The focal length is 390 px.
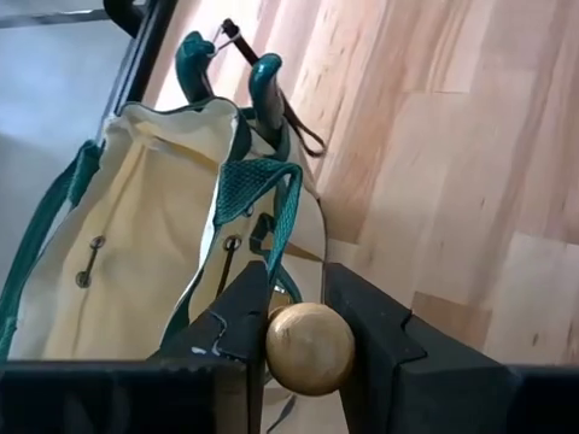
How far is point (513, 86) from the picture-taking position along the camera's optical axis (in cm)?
26.0

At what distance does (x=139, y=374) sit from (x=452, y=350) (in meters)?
0.050

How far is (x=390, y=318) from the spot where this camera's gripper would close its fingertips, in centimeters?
4.0

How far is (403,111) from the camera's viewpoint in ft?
0.946

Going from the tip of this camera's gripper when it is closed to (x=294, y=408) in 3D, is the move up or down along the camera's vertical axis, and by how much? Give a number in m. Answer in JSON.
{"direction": "down", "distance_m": 0.110}

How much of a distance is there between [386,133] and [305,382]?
247 millimetres

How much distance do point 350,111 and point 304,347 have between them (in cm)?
26.3

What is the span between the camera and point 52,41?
2.194 meters

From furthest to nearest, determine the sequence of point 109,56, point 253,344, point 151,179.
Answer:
point 109,56 → point 151,179 → point 253,344

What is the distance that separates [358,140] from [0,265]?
2262 millimetres

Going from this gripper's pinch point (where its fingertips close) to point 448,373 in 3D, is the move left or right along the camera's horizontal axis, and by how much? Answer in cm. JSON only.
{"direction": "right", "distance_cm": 1.9}

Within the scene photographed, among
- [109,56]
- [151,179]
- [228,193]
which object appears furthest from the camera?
[109,56]

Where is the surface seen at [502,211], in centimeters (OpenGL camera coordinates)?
(12.8, 0.3, -24.6)

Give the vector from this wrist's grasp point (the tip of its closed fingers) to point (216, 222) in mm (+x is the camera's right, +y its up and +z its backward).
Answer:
(-30, 18, -42)

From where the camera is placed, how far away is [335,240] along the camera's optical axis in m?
0.286

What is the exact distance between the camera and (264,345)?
0.073 meters

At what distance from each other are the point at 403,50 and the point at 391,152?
0.081m

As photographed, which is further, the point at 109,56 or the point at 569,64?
the point at 109,56

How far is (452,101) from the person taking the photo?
275 millimetres

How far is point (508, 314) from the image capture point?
231 millimetres

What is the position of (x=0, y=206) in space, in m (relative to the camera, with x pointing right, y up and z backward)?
(-1.604, 0.057, -2.030)

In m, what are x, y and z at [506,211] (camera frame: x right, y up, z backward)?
(0.129, 0.003, -0.245)

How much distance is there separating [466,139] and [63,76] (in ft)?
7.740

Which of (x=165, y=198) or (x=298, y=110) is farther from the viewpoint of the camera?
(x=298, y=110)

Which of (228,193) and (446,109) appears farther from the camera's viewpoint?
(446,109)

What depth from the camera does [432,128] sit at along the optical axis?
27.6 cm

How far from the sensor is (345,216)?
28.7 cm
